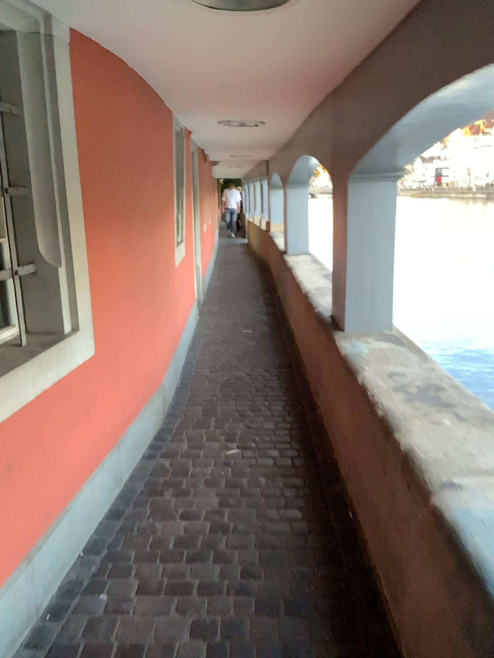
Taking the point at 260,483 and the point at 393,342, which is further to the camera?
the point at 393,342

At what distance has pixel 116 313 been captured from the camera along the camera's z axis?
2.53 meters

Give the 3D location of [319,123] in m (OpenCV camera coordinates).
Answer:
(0.43, -1.18, 3.24)

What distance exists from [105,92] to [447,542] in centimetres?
212

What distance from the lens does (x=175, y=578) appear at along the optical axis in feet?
6.59

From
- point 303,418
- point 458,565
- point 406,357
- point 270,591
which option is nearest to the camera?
point 458,565

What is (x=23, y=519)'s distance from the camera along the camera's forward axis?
1.73 m

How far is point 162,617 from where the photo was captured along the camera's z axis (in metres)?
1.82

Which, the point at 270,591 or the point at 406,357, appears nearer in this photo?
the point at 270,591

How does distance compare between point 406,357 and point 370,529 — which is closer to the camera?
point 370,529

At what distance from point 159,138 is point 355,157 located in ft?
3.65

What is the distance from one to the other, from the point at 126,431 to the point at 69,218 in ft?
3.80

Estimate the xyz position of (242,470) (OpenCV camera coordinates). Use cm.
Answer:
(-2, 75, 276)

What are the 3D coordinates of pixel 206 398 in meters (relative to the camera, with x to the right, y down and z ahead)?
(-0.27, 0.52, 3.69)

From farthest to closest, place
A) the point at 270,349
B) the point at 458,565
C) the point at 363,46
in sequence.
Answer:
the point at 270,349 → the point at 363,46 → the point at 458,565

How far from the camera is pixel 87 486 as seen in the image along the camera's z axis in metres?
2.24

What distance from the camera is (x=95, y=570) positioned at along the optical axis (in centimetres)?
205

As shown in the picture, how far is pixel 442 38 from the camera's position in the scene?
1528 millimetres

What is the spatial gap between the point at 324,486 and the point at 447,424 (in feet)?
3.08

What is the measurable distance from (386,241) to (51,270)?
1.77 m

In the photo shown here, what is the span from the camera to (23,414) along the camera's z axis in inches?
69.4

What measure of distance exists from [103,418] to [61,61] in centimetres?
143

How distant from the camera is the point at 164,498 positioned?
8.23 feet
